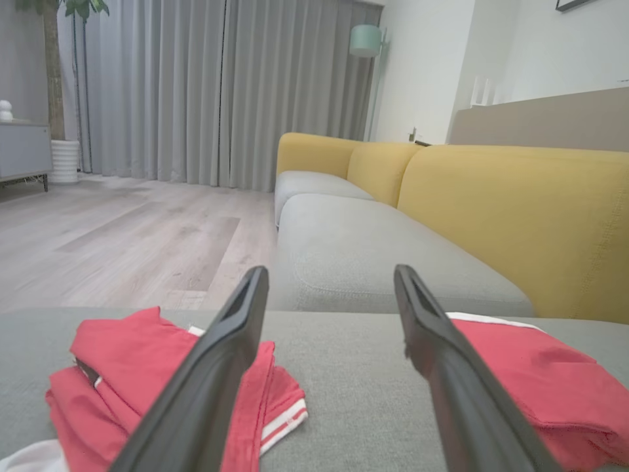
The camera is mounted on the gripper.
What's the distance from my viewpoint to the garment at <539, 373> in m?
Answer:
Roughly 0.26 m.
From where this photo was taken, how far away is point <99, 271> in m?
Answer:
Roughly 1.30 m.
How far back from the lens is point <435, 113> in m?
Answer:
Roughly 2.01 m.
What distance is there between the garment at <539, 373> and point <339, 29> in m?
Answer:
Roughly 3.84 m.
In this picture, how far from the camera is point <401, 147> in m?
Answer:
Roughly 1.80 m.
